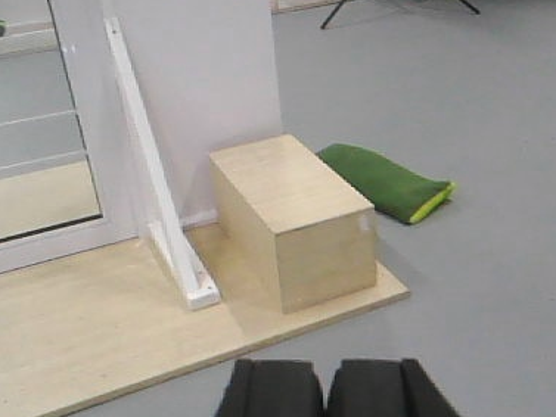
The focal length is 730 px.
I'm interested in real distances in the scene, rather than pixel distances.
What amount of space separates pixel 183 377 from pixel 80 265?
1.735ft

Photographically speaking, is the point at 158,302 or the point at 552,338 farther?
the point at 158,302

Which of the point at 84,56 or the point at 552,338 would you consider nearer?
the point at 552,338

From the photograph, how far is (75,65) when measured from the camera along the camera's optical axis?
172.6cm

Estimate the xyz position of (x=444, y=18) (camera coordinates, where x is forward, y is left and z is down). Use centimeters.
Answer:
(372.1, -85.7, -97.7)

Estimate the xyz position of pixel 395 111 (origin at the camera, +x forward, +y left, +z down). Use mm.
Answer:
(2649, -433, -356)

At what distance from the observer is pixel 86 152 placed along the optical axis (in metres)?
1.82

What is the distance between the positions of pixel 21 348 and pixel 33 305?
6.17 inches

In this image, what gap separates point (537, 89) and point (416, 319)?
1.51 m

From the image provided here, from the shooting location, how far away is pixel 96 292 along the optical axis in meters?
1.73

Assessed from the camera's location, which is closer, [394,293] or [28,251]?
[394,293]

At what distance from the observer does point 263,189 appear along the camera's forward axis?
5.502 feet

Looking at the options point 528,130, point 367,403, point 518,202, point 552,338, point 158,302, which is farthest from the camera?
point 528,130

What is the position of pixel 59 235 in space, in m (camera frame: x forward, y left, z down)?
(1.869, 0.539, 0.067)

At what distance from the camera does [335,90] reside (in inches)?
115.02

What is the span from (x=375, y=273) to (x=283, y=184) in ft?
0.96

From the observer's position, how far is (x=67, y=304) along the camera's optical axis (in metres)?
1.70

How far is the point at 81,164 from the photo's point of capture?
1.84m

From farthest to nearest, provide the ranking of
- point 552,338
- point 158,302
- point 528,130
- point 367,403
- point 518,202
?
point 528,130 > point 518,202 > point 158,302 > point 552,338 > point 367,403

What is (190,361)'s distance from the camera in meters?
1.47

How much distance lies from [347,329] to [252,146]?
1.921 feet

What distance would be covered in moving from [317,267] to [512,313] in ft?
1.41

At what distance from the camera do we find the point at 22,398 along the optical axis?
1429 millimetres
